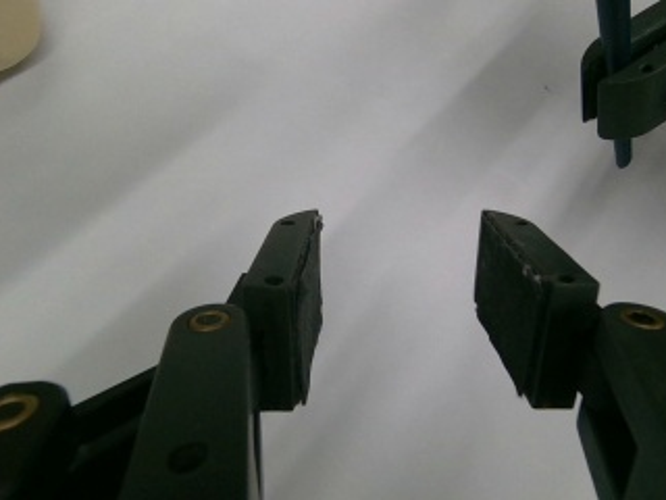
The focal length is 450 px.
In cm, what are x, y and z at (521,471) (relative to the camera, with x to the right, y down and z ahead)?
(6.9, 8.1, 15.9)

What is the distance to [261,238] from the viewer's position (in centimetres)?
16.3

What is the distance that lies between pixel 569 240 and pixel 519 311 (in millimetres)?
137

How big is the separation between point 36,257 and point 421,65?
168mm

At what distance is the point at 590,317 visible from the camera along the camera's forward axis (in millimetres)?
72

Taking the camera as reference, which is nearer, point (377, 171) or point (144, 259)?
point (144, 259)

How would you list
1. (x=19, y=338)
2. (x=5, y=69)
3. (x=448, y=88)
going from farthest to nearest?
1. (x=448, y=88)
2. (x=5, y=69)
3. (x=19, y=338)

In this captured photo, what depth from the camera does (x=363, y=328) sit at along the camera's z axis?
0.162m

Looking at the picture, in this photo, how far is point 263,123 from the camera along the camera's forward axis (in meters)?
0.176

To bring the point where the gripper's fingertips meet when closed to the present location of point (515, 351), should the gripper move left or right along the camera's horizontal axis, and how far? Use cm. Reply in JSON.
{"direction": "right", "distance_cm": 2.0}

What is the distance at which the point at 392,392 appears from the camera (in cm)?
15.7

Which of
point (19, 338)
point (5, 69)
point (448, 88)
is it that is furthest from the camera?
point (448, 88)

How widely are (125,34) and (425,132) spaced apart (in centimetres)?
12.2

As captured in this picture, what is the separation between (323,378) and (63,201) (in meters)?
0.101

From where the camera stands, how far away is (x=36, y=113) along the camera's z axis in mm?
157

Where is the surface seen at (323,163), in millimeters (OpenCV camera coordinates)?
(-3, -34, 178)

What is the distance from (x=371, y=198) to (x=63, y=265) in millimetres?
106

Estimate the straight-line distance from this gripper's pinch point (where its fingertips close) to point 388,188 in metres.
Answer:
0.078

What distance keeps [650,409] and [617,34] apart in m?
0.102

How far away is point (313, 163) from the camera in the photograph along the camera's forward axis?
176 mm

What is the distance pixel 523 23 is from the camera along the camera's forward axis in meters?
0.232

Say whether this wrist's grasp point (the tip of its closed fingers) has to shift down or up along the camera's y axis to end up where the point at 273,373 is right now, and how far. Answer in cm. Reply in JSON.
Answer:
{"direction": "down", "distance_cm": 2.6}

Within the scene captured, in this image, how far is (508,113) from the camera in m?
0.210

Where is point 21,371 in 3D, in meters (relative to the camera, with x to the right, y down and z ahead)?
(-0.087, 0.034, 0.134)

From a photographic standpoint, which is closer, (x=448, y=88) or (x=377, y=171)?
(x=377, y=171)

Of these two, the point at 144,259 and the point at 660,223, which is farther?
the point at 660,223

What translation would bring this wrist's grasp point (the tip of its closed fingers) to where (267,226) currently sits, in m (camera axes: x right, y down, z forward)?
(-0.037, -0.004, 0.058)
